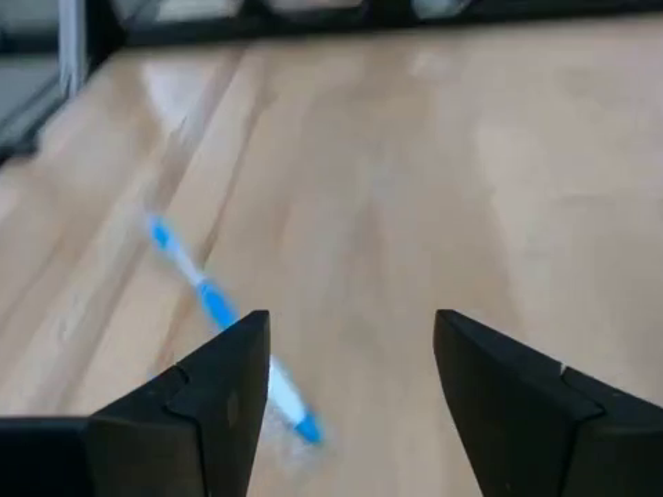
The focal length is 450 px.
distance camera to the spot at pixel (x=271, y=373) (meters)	0.226
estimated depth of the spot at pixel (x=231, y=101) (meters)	0.455
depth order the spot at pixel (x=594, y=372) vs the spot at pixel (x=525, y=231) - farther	spot at pixel (x=525, y=231)
